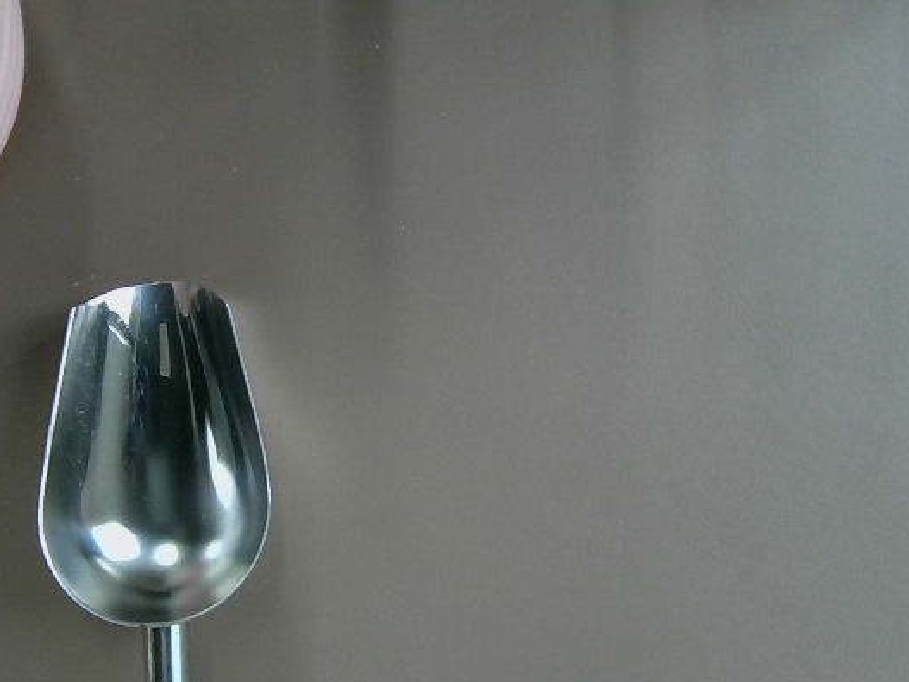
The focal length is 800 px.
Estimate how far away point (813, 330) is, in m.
0.373
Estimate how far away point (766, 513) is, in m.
0.381
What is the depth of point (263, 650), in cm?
38.4
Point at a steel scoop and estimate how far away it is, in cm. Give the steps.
Pixel: (156, 479)
Endpoints: (41, 538), (251, 566)
Apparent size = √((251 - 41)² + (566 - 538)²) = 212 px
Physical size ≈ 9.0 cm
Distance from the camera = focal length × physical size / apparent size = 800 × 9.0 / 212 = 34.0 cm
